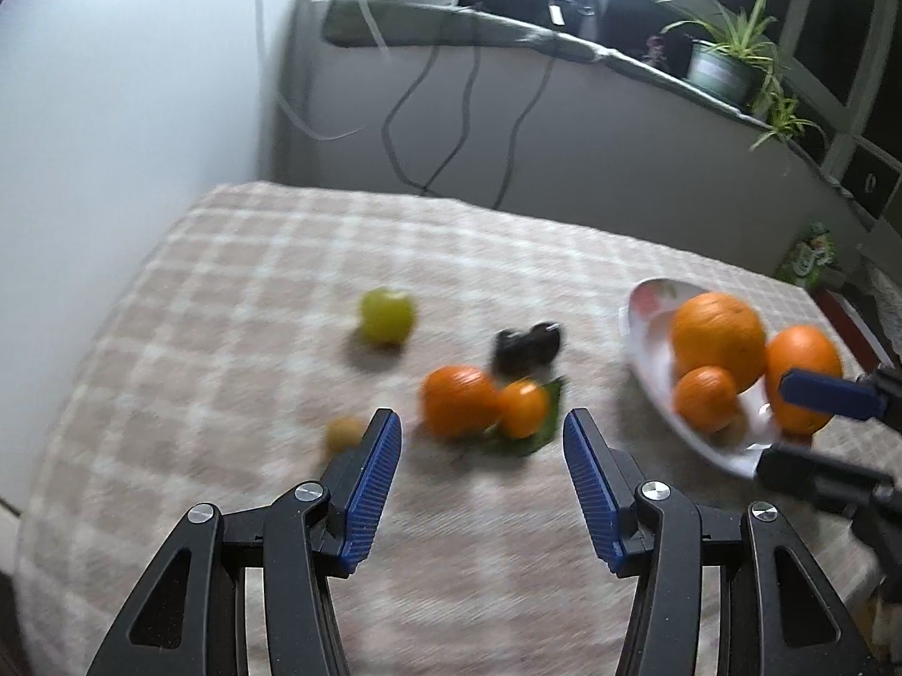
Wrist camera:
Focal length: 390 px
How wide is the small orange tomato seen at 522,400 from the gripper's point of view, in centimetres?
2.4 centimetres.
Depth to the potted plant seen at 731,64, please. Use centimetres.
50.2 centimetres.
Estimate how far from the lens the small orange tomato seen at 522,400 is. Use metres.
0.181 metres.
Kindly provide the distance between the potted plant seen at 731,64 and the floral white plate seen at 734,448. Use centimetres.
72.5 centimetres.
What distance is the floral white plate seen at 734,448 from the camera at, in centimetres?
18.9 centimetres.
